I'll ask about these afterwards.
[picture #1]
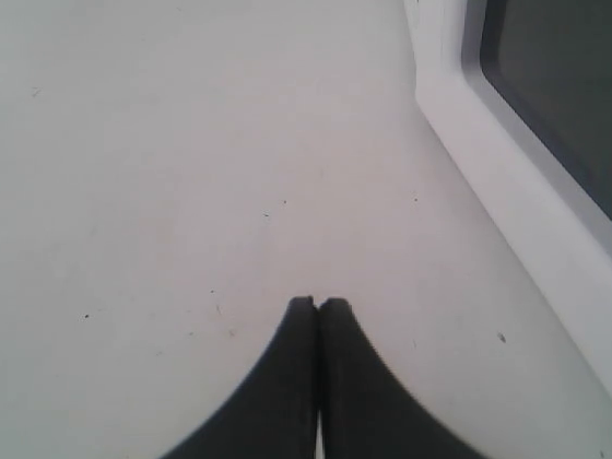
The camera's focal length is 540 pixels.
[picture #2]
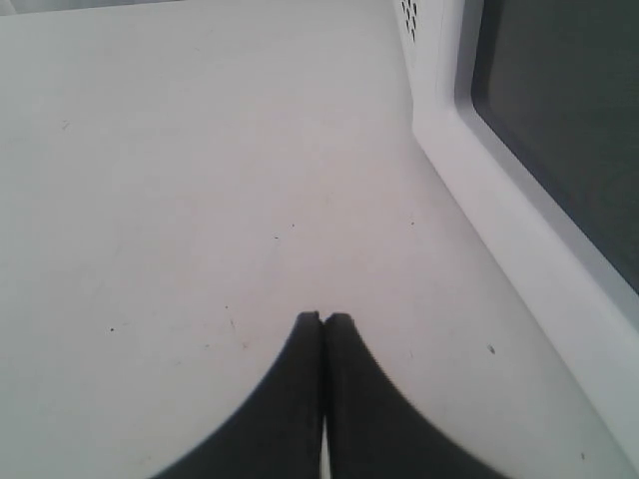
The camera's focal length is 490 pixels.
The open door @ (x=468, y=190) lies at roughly 300mm from the camera.
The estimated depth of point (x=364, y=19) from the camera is 600mm.
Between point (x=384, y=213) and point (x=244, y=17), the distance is 413mm.
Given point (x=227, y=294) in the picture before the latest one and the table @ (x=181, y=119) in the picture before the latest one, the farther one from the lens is the table @ (x=181, y=119) in the picture before the latest one.
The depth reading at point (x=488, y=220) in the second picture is 281mm.
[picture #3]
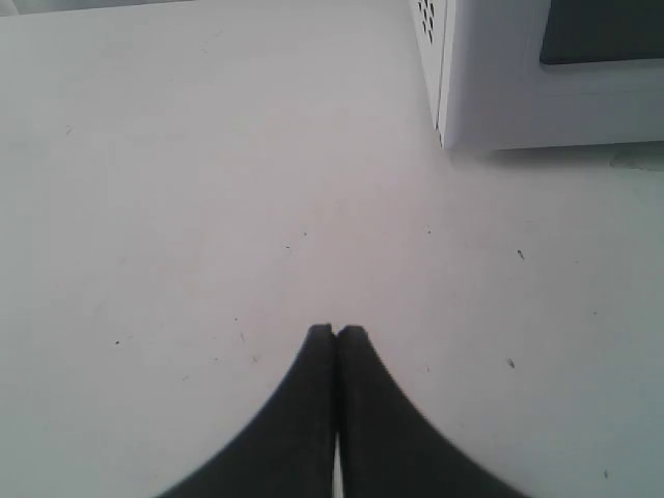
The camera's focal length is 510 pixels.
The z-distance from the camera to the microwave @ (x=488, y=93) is 321mm.
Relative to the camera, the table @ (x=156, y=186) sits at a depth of 390mm.
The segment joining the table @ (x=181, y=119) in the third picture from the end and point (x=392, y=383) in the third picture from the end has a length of 362mm.
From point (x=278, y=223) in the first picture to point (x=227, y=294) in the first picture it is 57mm.
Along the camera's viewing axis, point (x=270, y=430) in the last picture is 75mm out.
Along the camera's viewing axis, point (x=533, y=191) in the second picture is 241mm out.
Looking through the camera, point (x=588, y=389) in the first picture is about 239mm away.
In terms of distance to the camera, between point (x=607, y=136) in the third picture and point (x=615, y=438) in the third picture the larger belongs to point (x=607, y=136) in the third picture.
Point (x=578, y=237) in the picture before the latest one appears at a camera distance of 217mm.
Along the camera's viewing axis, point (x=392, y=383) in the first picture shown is 85mm out.
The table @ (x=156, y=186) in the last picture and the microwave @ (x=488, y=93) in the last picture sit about 247mm from each other.
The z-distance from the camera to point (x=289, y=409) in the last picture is 81mm.
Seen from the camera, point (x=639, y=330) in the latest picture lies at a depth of 266mm.
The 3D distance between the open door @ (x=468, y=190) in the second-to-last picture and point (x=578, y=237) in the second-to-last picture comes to 89mm.
